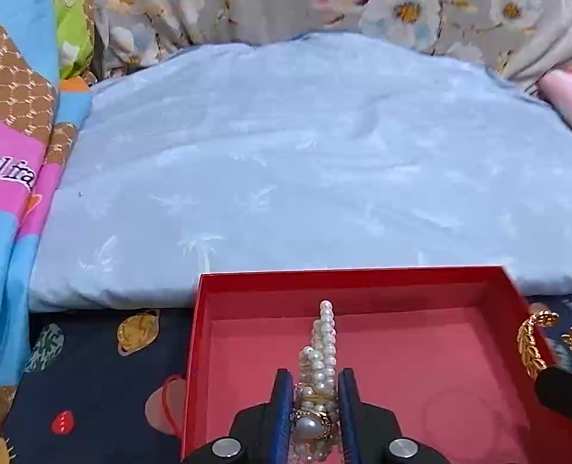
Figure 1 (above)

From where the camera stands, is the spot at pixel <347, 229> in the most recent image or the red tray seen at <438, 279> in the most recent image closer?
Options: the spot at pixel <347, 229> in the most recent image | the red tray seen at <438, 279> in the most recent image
the red tray seen at <438, 279> in the most recent image
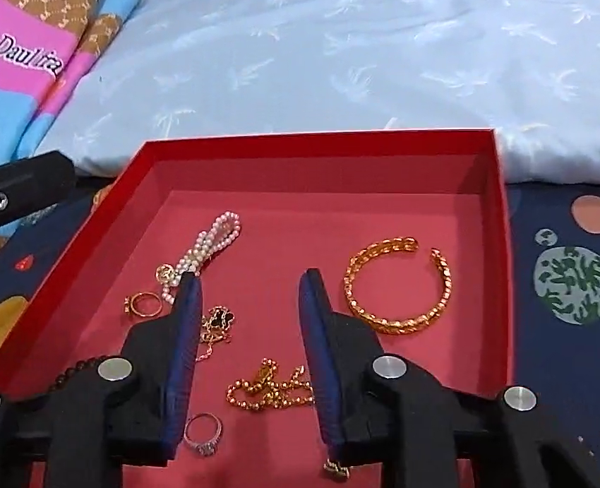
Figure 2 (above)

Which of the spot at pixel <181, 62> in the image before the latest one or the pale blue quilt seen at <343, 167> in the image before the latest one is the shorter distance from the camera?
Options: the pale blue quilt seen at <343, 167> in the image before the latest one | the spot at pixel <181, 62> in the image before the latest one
the pale blue quilt seen at <343, 167> in the image before the latest one
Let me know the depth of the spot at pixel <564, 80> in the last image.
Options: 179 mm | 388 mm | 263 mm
263 mm
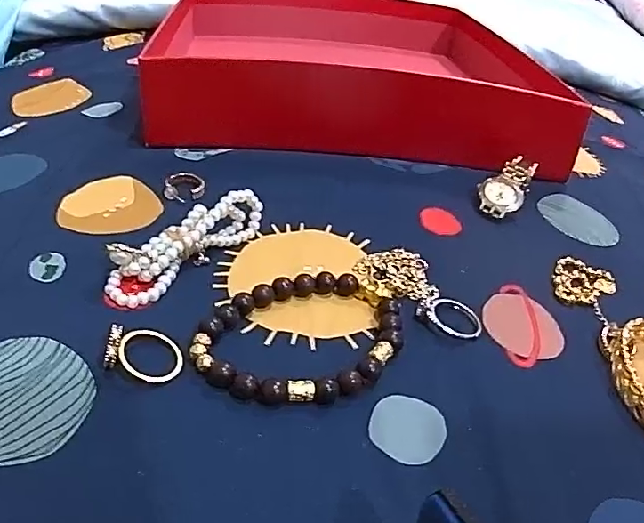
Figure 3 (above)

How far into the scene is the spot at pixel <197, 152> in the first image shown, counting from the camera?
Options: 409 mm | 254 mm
409 mm
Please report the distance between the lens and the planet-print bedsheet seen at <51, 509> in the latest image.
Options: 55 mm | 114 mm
114 mm
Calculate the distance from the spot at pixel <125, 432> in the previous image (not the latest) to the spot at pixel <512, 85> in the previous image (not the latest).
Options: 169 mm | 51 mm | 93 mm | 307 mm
307 mm
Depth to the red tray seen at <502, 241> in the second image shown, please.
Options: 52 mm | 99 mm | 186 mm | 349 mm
186 mm
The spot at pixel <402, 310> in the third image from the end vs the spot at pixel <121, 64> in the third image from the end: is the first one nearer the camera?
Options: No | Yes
Yes
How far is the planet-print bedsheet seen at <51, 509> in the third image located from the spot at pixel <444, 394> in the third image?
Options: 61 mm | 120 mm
120 mm
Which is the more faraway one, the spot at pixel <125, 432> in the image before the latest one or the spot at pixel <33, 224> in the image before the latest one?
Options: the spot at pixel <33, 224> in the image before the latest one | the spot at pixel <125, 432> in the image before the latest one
the spot at pixel <33, 224> in the image before the latest one
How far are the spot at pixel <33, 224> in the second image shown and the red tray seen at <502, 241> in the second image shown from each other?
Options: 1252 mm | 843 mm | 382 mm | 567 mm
382 mm
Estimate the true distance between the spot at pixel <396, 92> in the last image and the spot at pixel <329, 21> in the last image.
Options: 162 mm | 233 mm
233 mm
